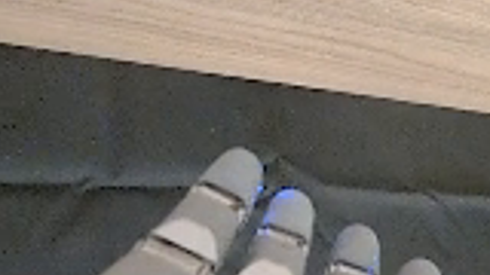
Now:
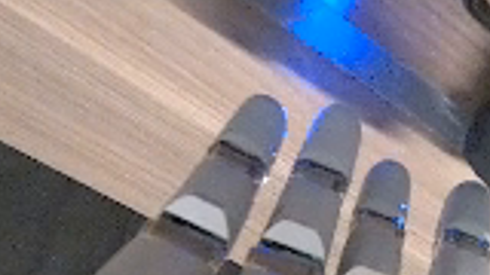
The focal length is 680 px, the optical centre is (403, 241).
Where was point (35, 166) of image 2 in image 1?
[192, 76]
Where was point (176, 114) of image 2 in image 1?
out of view
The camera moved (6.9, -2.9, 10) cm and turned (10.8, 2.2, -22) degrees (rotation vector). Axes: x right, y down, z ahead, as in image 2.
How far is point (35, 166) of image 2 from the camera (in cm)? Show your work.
Match in image 1: (192, 76)
Lens distortion: small, but non-square pixels can throw off triangulation
Depth by eye ~ 35.9 cm
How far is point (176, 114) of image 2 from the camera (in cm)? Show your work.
Match in image 1: out of view, so can't triangulate
Depth by eye ~ 24.5 cm
